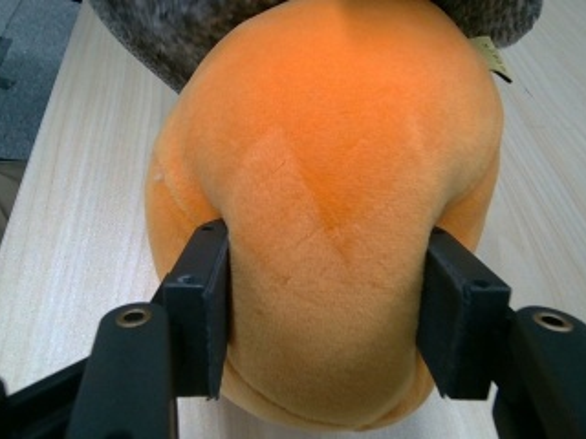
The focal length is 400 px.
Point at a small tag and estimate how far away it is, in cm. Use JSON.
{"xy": [488, 42], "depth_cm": 13.3}
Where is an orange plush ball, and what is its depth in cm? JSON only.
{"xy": [328, 145], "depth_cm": 8.1}
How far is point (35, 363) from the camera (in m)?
0.145
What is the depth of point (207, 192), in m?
0.092
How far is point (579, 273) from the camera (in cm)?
21.8
